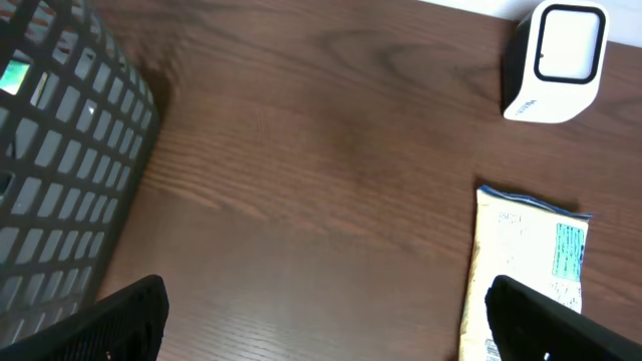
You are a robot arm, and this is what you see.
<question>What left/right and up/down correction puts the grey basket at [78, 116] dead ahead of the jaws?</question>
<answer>The move is 19.5 cm left and 0.5 cm up.</answer>
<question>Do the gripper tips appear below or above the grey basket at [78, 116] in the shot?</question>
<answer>In the shot, the gripper tips are below the grey basket at [78, 116].</answer>
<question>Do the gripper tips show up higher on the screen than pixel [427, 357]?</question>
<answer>Yes.</answer>
